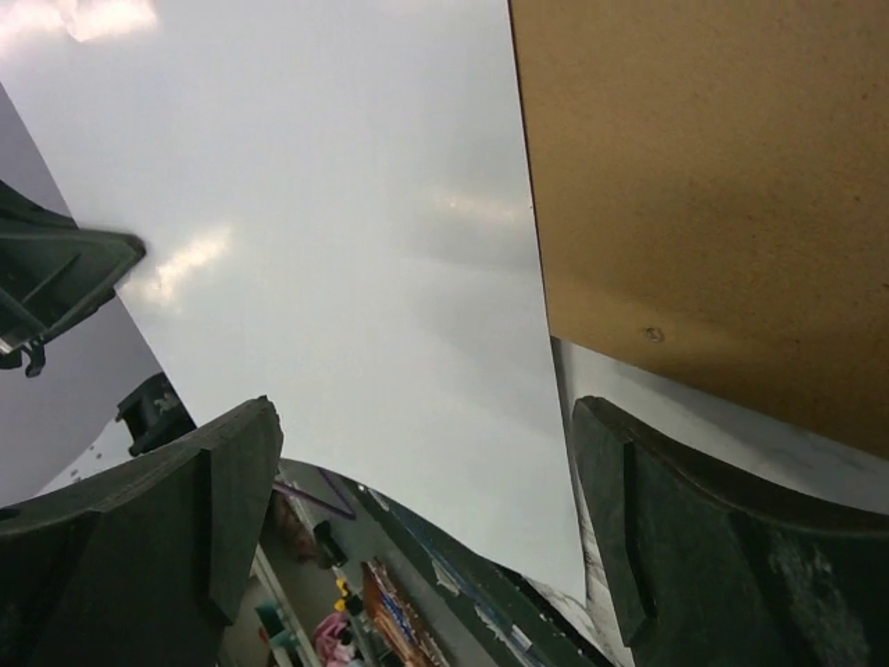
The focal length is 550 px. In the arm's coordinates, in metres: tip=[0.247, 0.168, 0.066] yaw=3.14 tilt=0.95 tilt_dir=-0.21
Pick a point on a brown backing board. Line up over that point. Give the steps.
Brown backing board: at (709, 138)
Going straight down, the gripper lands at: (558, 336)
Gap right in the picture ≈ 0.030 m
Gap up in the picture ≈ 0.072 m
Picture right, in the arm's axes = (cos(yaw), sin(yaw)) = (cos(3.14), sin(3.14)) = (-1.000, 0.002)
Picture up, in the arm's axes = (-sin(yaw), cos(yaw)) = (-0.002, -1.000)
Move = gap right × picture right + gap up × picture up = 0.030 × (-1.000, 0.002) + 0.072 × (-0.002, -1.000) = (-0.030, -0.072) m
Goal = tip + move = (0.247, 0.168) + (-0.030, -0.072) = (0.217, 0.096) m
Distance to move = √((-0.030)² + (-0.072)²) = 0.078 m
Lined up before moving (within 0.02 m)? 0.078 ≥ 0.02, so no
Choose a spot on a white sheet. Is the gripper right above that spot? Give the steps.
White sheet: at (313, 159)
Going straight down, the gripper lands at: (558, 336)
Gap right in the picture ≈ -0.110 m
Gap up in the picture ≈ 0.029 m
Picture right, in the arm's axes = (cos(yaw), sin(yaw)) = (cos(3.14), sin(3.14)) = (-1.000, 0.002)
Picture up, in the arm's axes = (-sin(yaw), cos(yaw)) = (-0.002, -1.000)
Move = gap right × picture right + gap up × picture up = -0.110 × (-1.000, 0.002) + 0.029 × (-0.002, -1.000) = (0.110, -0.029) m
Goal = tip + move = (0.247, 0.168) + (0.110, -0.029) = (0.357, 0.139) m
Distance to move = √(0.110² + (-0.029)²) = 0.114 m
Lined up (within 0.02 m)? 0.114 ≥ 0.02, so no
